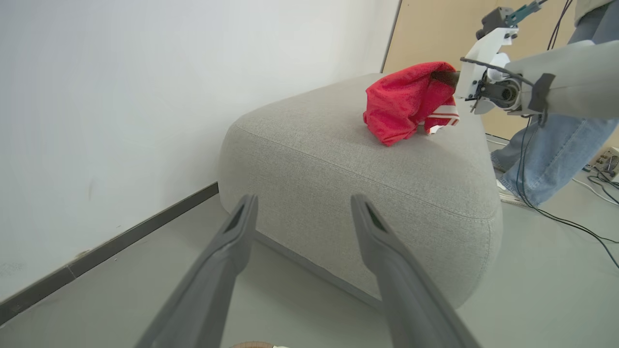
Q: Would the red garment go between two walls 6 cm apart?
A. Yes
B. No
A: B
